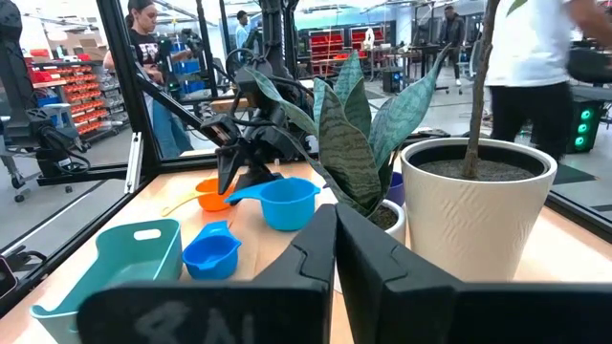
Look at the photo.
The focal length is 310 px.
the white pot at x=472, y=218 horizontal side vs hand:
right
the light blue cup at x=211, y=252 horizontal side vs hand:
left
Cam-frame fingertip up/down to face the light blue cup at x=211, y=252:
down
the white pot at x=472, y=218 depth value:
26 cm
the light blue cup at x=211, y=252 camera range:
41 cm
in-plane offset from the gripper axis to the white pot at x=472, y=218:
right by 13 cm / down by 7 cm
